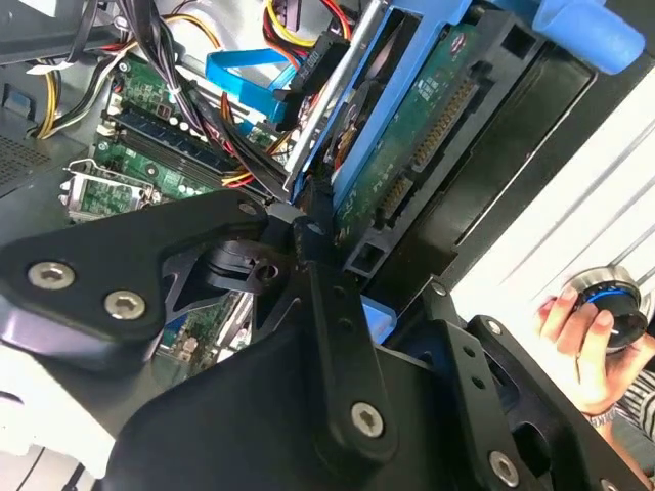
Query: Please report the distance between the lens and the point at column 284, row 394. Give it in millimeters. Return JSON.
Result: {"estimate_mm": 68}
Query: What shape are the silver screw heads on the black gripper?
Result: The silver screw heads are round.
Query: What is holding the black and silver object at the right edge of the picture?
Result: A person's hand
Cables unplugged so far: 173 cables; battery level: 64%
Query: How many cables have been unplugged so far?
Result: So far, 173 cables have been unplugged.
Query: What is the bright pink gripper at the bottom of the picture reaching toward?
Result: The gripper is black, not pink, and it is reaching toward the inside of an opened computer.
Query: Order the spot at column 605, row 296 and the point at column 165, row 213 by distance to the camera: which is closest? Return JSON.
Result: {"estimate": "point at column 165, row 213"}
Query: how far behind the point at column 104, row 239, depth-wise, is the green circuit board at column 421, row 114? Give it in millimeters. Return JSON.
Result: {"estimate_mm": 28}
